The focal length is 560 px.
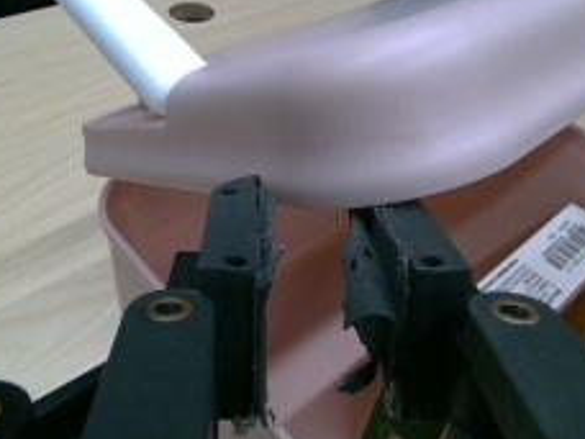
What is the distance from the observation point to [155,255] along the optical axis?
9.40 inches

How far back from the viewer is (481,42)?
0.322 feet

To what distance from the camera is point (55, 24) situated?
53.7cm

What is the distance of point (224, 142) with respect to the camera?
0.122m

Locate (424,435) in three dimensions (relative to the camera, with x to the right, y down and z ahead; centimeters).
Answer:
(5.3, 8.6, 22.9)

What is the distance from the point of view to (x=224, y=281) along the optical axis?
0.075 metres

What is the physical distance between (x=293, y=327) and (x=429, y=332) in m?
0.252

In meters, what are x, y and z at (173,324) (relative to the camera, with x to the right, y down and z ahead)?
(-0.014, 0.013, 0.067)

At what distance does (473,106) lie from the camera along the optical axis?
0.098 m

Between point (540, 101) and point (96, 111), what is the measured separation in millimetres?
398

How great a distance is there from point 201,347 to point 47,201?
34.4cm

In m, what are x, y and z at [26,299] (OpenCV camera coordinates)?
(-0.153, 0.046, 0.313)

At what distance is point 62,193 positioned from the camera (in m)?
0.375

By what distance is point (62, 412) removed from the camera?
0.216 feet

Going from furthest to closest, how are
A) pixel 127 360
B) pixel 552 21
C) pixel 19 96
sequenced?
pixel 19 96 → pixel 552 21 → pixel 127 360

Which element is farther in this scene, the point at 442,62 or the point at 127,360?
the point at 442,62

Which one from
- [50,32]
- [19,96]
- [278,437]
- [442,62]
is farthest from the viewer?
[50,32]

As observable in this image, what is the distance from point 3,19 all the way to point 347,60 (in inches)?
21.88

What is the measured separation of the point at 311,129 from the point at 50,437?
61 mm

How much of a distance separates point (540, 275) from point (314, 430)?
13.2cm

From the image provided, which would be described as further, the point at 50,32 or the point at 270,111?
the point at 50,32

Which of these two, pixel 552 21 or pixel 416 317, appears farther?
pixel 552 21

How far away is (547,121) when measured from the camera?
0.117 meters
